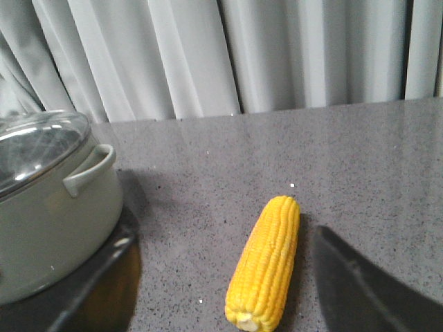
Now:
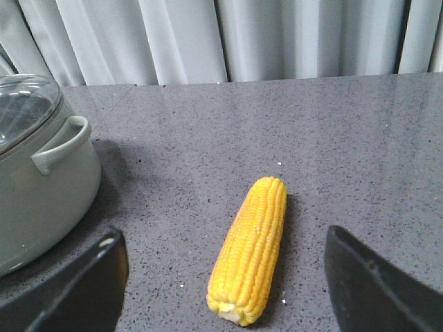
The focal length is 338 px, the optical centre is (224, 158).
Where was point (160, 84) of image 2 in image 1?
[178, 118]
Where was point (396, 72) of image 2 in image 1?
[402, 98]
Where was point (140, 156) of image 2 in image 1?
[160, 183]
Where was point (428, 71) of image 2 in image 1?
[434, 96]
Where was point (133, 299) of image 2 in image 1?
[155, 315]
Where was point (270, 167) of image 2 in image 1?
[283, 189]
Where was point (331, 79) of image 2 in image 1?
[340, 107]
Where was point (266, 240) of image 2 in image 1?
[281, 253]
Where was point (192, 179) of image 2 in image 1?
[208, 202]
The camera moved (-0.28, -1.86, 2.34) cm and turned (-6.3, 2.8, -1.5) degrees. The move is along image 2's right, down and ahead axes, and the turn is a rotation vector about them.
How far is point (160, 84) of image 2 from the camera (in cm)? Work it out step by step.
Match in image 1: (178, 118)
Lens distortion: small
Without the rotation = (178, 118) rotated by (6.3, -2.8, 1.5) degrees = (162, 78)
Disparity in y = 78 - 84 = -6 px, too small to triangulate
Depth ≈ 71.2 cm
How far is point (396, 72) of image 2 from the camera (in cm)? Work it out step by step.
Match in image 1: (402, 98)
Lens distortion: small
Without the rotation = (402, 98) rotated by (6.3, -2.8, 1.5) degrees = (387, 65)
Disparity in x = 387 - 396 = -9 px, too small to triangulate
Depth ≈ 60.5 cm
